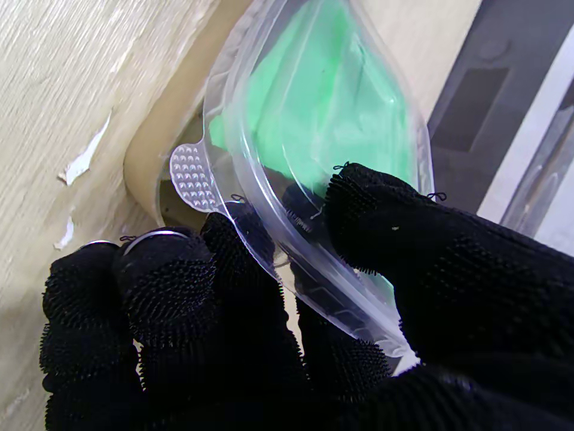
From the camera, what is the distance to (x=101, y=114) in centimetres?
14.9

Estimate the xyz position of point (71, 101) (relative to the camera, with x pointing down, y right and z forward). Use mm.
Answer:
(-48, -91, 139)

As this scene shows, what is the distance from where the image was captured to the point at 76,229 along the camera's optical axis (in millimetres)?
157

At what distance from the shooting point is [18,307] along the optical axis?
5.84 inches

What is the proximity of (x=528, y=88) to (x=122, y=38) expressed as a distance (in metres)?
0.440

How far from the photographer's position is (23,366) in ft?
0.517

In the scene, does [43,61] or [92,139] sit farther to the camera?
[92,139]

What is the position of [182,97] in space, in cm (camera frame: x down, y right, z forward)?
(-5.5, -4.9, 15.4)

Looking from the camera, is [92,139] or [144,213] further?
[144,213]

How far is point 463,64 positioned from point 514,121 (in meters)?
0.119

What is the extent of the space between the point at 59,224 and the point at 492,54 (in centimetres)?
51.5

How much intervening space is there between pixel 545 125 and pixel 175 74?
0.399 m

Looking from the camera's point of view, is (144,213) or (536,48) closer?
(144,213)

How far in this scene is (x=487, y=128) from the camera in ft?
1.310

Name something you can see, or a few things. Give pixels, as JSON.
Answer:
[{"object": "food container", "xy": [302, 119]}]

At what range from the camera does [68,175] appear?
14.7 cm

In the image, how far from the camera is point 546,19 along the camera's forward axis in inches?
15.81

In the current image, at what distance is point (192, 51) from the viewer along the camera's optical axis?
6.64 inches
